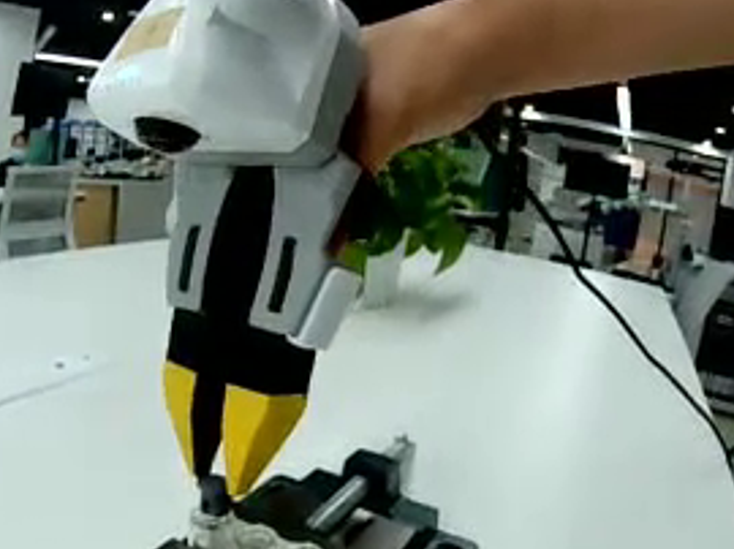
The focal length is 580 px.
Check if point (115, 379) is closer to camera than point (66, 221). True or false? True.
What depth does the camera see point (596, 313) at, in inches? 44.3 inches.
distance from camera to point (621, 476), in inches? 16.0 inches.
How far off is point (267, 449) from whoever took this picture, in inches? 8.0 inches.
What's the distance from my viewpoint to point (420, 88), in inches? 7.9 inches.
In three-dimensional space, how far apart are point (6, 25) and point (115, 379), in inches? 250.0 inches.
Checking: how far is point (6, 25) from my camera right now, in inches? 190.9 inches.
